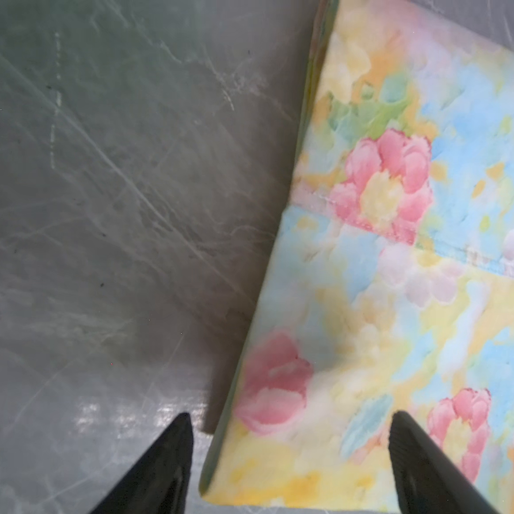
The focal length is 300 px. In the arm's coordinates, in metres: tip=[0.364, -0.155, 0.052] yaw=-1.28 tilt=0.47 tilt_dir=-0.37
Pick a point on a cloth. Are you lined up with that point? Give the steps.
Cloth: pixel (497, 282)
Spot straight below the gripper: (283, 403)
Error right in the picture ≈ 0.099 m
Error up in the picture ≈ 0.037 m
Picture right, in the arm's axes = (cos(yaw), sin(yaw)) = (cos(-1.28), sin(-1.28)) = (0.287, -0.958)
Picture up, in the arm's axes = (-sin(yaw), cos(yaw)) = (0.958, 0.287)
Move = error right × picture right + error up × picture up = 0.099 × (0.287, -0.958) + 0.037 × (0.958, 0.287) = (0.064, -0.084) m
New position = tip + move = (0.364, -0.155) + (0.064, -0.084) = (0.428, -0.239) m
Length of the move = √(0.064² + (-0.084)²) = 0.106 m
Lined up (within 0.02 m)? 0.106 ≥ 0.02, so no
